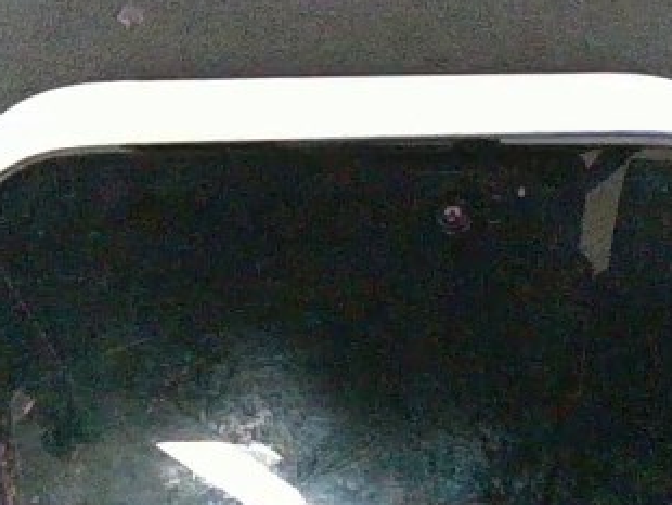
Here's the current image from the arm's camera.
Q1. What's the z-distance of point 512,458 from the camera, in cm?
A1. 8.3 cm

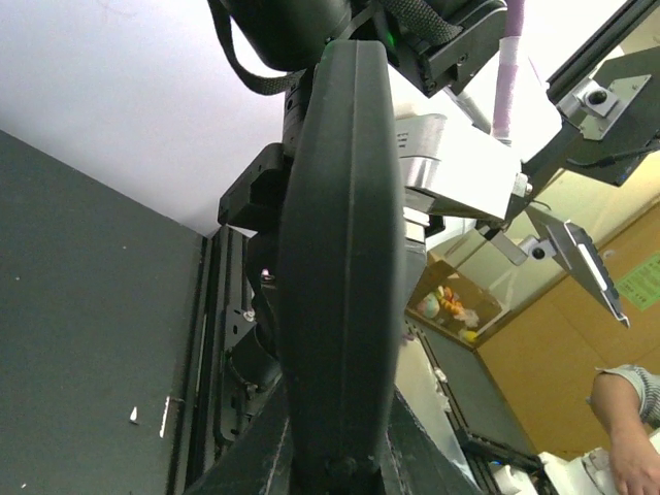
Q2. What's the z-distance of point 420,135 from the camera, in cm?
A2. 12.4 cm

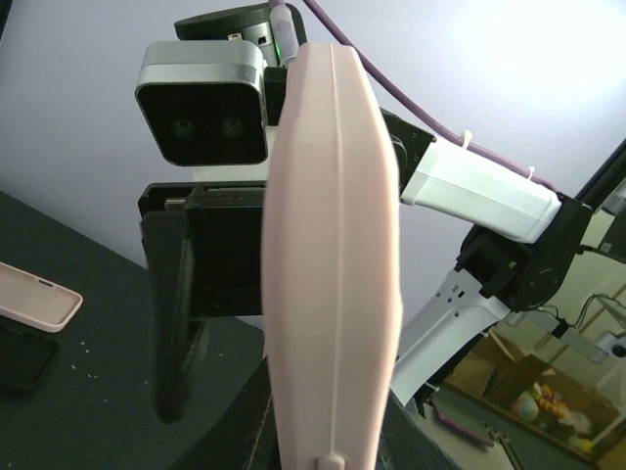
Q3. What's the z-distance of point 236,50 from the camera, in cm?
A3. 13.6 cm

